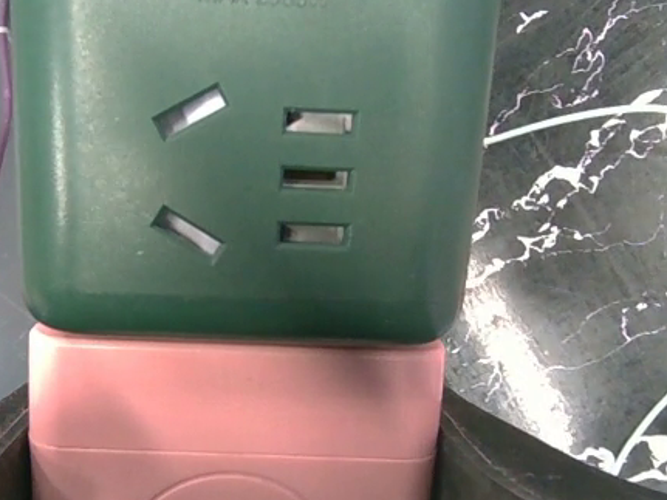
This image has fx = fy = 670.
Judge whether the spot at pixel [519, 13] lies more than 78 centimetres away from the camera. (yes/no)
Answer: no
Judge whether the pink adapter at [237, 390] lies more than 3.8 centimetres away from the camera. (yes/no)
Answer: yes
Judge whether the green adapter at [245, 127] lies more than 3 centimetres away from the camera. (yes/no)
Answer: yes
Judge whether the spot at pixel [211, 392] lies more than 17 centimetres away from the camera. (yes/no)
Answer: no
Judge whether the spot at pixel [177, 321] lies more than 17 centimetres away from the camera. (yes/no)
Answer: no
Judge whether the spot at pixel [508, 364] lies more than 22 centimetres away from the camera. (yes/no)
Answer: yes
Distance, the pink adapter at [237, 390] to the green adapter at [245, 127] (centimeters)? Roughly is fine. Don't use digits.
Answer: three centimetres
